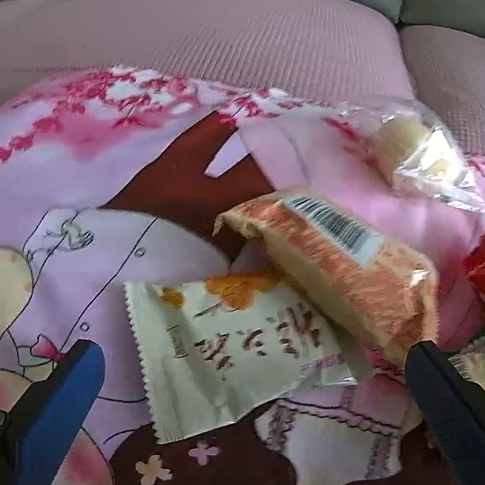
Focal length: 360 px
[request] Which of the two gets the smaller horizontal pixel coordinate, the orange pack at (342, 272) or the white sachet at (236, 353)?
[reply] the white sachet
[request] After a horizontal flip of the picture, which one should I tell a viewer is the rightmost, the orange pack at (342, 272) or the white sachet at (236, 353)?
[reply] the white sachet
